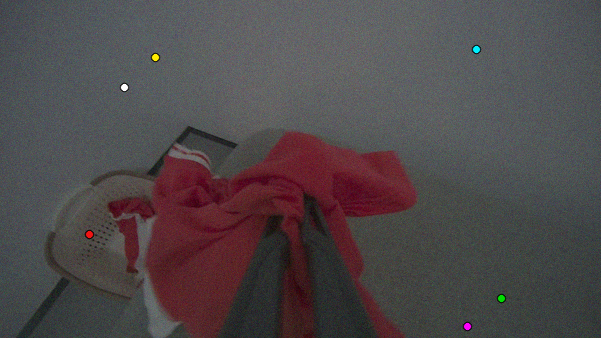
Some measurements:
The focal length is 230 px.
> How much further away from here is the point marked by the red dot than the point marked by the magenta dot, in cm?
29.8cm
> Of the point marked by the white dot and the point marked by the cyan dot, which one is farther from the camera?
The point marked by the white dot
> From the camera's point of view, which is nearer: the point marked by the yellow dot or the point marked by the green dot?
The point marked by the green dot
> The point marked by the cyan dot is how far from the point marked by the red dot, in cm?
85.0cm
